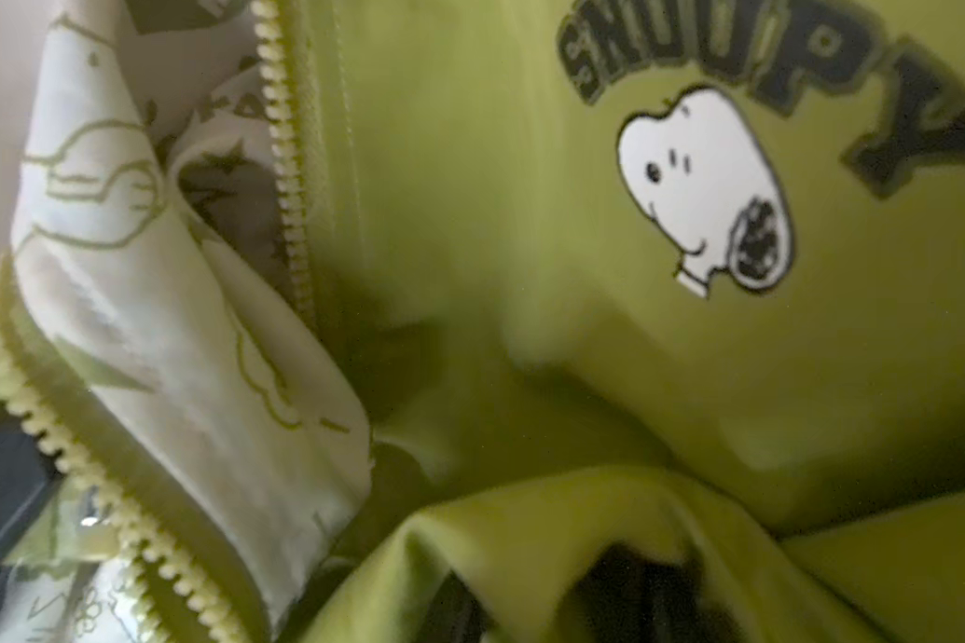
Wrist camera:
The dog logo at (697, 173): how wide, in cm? Roughly 2.2 cm.
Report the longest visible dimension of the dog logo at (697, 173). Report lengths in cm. It's about 3.3 cm long.
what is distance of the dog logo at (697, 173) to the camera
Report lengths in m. Roughly 0.109 m from the viewpoint.
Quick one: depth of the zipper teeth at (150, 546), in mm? 108 mm from the camera.
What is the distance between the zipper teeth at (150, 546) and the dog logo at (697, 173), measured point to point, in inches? Straight line: 4.4 in.
